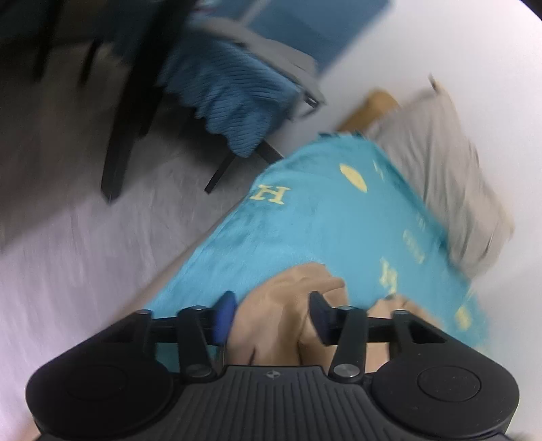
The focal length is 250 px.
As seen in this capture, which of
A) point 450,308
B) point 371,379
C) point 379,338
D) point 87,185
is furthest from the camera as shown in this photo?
point 87,185

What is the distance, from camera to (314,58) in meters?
0.74

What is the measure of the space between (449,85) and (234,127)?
770mm

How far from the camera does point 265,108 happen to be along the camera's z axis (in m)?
0.56

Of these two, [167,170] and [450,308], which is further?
[167,170]

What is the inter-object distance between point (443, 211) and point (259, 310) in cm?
71.4

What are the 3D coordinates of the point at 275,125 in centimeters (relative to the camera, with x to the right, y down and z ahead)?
(0.6, -29.2, 62.4)

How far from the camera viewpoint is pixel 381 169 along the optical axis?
58.3 cm

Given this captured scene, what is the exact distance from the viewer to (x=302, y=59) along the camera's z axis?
686 millimetres

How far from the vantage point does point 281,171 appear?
0.34 meters

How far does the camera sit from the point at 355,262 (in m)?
0.27

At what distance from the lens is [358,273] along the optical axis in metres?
0.26

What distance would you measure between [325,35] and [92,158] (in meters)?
0.87

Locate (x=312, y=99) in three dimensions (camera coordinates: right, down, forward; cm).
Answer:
(10.6, -37.0, 60.4)

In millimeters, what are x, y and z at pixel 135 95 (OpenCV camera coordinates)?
(-251, -254, 352)

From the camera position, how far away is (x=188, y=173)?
75.4 cm

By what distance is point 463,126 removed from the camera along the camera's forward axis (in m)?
0.65

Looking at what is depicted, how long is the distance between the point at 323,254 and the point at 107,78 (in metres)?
1.15

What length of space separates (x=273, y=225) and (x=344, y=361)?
18.2 centimetres

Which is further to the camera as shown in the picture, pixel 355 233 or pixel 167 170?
pixel 167 170

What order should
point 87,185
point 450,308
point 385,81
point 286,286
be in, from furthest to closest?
point 385,81 > point 87,185 > point 450,308 > point 286,286

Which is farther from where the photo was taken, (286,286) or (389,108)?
(389,108)

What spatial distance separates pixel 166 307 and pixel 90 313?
0.40m
